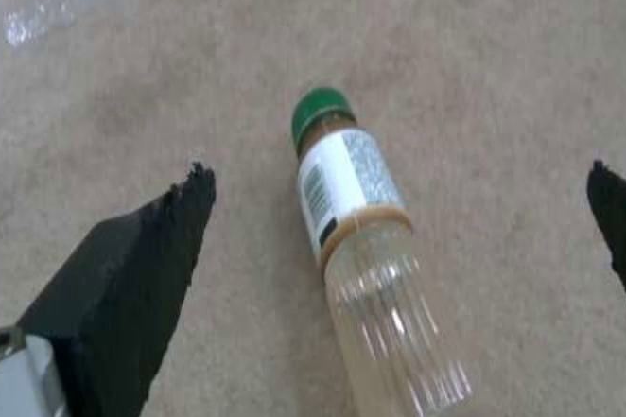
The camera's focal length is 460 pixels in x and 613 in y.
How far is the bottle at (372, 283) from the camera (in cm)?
21.8
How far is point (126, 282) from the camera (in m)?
0.08
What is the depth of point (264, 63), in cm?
36.8
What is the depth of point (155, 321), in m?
0.09
